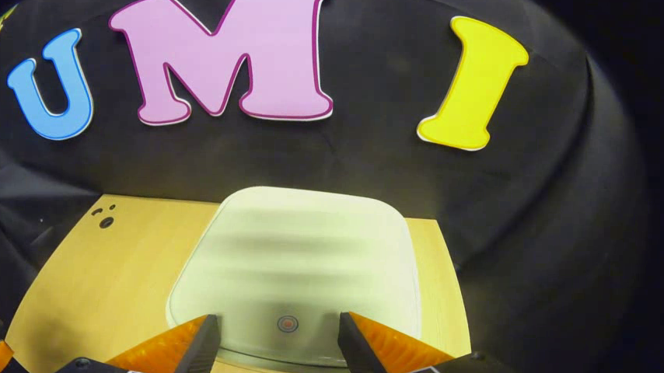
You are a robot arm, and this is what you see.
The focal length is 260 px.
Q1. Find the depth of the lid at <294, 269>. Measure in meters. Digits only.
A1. 0.18

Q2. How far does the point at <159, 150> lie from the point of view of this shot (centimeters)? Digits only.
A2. 43

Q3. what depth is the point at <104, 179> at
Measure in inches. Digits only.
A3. 19

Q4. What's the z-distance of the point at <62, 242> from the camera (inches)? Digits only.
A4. 16

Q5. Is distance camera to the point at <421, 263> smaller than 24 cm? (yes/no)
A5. No

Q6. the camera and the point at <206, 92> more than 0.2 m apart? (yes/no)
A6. Yes

